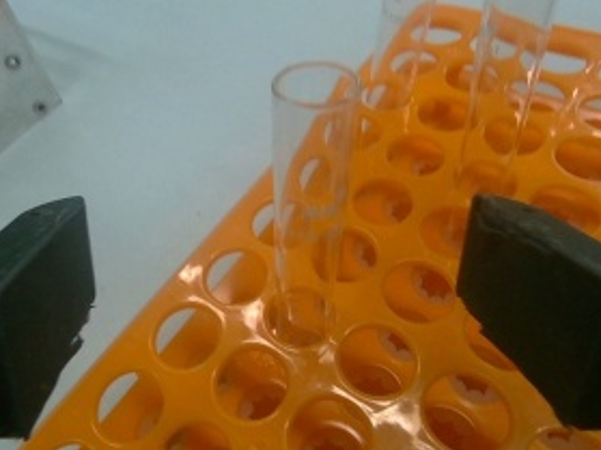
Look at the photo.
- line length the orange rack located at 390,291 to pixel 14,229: 9.4 cm
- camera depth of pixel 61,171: 23.4 cm
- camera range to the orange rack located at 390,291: 13.1 cm
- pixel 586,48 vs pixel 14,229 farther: Pixel 586,48
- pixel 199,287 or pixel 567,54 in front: Pixel 199,287
